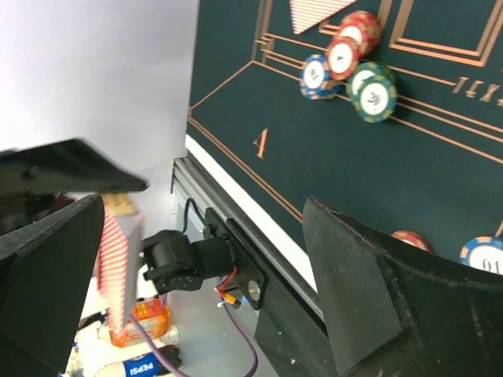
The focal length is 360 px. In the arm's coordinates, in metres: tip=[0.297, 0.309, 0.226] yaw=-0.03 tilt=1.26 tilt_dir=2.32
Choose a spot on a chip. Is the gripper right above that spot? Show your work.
Chip: pixel (374, 104)
Going straight down, the gripper lands at: (496, 171)
Offset right in the picture ≈ -0.084 m
Offset up in the picture ≈ 0.046 m
Picture right, in the arm's axes = (cos(yaw), sin(yaw)) = (cos(-0.03), sin(-0.03)) = (1.000, -0.030)
Picture up, in the arm's axes = (-sin(yaw), cos(yaw)) = (0.030, 1.000)
Move = offset right × picture right + offset up × picture up = -0.084 × (1.000, -0.030) + 0.046 × (0.030, 1.000) = (-0.083, 0.049) m
Goal = tip + move = (0.297, 0.309) + (-0.083, 0.049) = (0.214, 0.358) m
Distance to move = √((-0.083)² + 0.049²) = 0.096 m
Lined up (within 0.02 m)? 0.096 ≥ 0.02, so no
